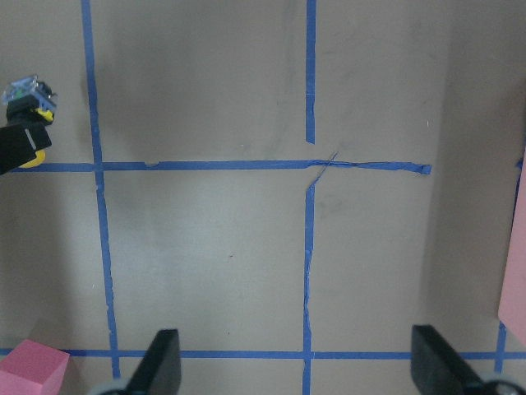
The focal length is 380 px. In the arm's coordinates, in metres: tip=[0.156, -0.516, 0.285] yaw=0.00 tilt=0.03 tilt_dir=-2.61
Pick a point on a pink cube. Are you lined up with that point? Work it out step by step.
Pink cube: pixel (34, 368)
Going straight down, the gripper lands at: (283, 219)
Offset right in the image ≈ -0.290 m
Offset up in the image ≈ -0.163 m
Image right, in the arm's axes = (cos(yaw), sin(yaw)) = (cos(0.00), sin(0.00)) = (1.000, 0.000)
Image up, in the arm's axes = (-sin(yaw), cos(yaw)) = (0.000, 1.000)
Move = offset right × image right + offset up × image up = -0.290 × (1.000, 0.000) + (-0.163) × (0.000, 1.000) = (-0.290, -0.163) m
Goal = tip + move = (0.156, -0.516) + (-0.290, -0.163) = (-0.134, -0.679) m
Distance to move = √((-0.290)² + (-0.163)²) = 0.333 m
Lined up (within 0.02 m)? 0.333 ≥ 0.02, so no
